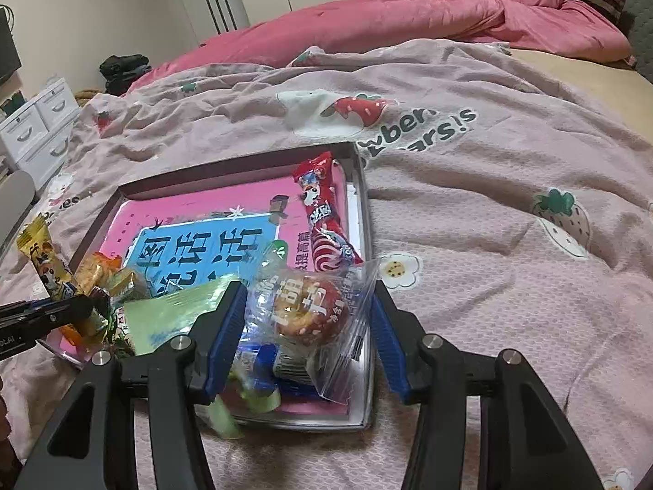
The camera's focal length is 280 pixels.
true width of the round pastry at pixel [309, 309] (cm) = 2.8
the round pastry at pixel [309, 309] depth estimate (cm) = 10.1
